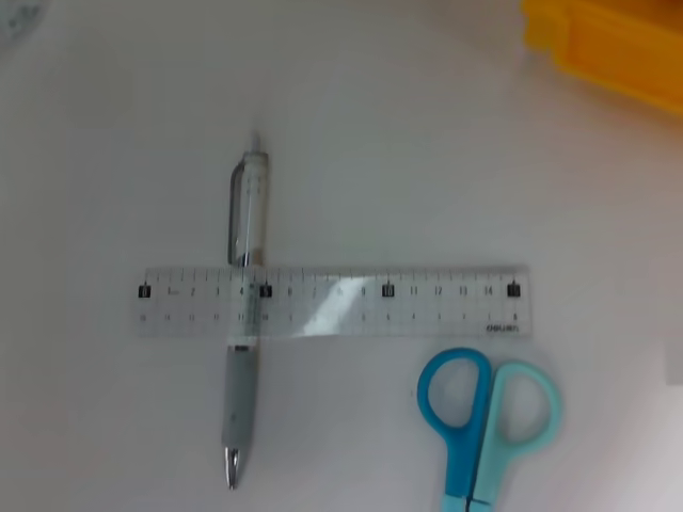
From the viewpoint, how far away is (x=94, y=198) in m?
0.294

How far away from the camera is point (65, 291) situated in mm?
287

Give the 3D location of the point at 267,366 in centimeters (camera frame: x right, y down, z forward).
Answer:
(-3.3, 4.5, 26.6)

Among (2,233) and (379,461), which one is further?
(2,233)

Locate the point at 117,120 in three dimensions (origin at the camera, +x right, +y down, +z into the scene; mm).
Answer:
(-106, -63, 299)

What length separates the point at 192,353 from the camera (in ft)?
0.891

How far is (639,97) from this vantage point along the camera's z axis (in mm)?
229

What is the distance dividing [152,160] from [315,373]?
12.2 cm

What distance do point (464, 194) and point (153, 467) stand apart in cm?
17.0

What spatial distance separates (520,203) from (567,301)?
0.142ft

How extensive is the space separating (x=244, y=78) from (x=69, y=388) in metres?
0.156

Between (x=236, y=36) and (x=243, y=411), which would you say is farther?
(x=236, y=36)

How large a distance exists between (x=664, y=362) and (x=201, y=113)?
0.217m

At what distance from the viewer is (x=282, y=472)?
258 millimetres

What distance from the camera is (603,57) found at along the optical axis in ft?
0.719

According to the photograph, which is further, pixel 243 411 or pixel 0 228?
pixel 0 228

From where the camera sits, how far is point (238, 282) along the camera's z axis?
0.890 feet

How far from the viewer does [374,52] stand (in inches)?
11.22

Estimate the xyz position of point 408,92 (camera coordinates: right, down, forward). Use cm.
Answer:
(2.6, -7.1, 27.9)

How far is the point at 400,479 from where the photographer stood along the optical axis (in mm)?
250

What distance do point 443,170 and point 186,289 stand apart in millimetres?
120
